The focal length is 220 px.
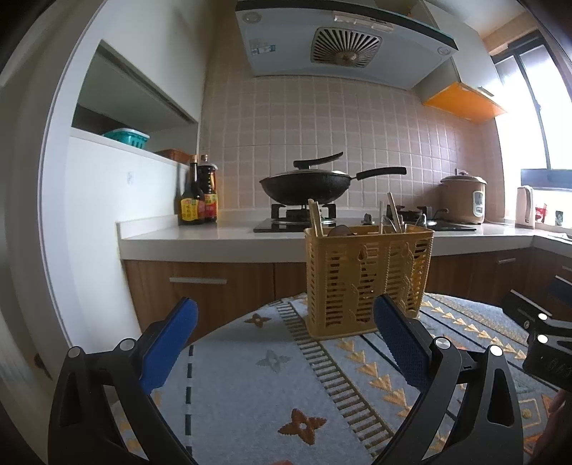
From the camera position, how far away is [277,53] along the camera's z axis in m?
0.75

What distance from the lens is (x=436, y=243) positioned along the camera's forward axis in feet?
1.48

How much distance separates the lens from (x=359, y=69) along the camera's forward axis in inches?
34.15

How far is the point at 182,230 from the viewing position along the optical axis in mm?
631

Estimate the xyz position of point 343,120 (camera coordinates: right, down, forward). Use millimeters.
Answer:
(287, -588, 975)

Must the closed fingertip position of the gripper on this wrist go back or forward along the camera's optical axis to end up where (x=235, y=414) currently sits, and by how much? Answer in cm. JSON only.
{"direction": "forward", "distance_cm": 2.6}

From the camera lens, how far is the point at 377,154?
3.289 ft

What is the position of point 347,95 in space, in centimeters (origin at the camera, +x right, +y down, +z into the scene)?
(32.1, -74.4, 95.0)

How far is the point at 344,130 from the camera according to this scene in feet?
3.22

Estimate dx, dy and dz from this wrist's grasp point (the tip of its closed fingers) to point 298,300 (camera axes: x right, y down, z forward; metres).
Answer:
(0.024, 0.085, 0.277)

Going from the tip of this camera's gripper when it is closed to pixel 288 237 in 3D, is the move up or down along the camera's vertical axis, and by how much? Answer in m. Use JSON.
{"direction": "up", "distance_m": 0.035}

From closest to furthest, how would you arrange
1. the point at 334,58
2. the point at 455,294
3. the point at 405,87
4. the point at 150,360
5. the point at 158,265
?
the point at 150,360, the point at 158,265, the point at 455,294, the point at 334,58, the point at 405,87

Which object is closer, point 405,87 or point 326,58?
point 326,58

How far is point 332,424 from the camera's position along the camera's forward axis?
0.472ft

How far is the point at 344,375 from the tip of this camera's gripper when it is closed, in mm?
159

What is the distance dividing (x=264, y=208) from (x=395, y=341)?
98.6cm

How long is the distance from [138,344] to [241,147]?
105.4 cm

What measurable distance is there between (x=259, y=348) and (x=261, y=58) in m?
1.10

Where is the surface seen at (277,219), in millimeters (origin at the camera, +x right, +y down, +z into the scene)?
(-29, -62, 769)

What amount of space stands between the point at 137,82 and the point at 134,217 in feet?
1.52

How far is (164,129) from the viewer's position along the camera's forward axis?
0.93 metres

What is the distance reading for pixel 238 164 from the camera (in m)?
1.00

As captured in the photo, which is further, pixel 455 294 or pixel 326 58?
pixel 326 58

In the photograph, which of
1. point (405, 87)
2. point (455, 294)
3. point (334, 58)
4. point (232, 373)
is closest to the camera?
point (232, 373)

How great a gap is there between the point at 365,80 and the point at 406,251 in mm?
1134

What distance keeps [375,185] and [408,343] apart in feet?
3.54
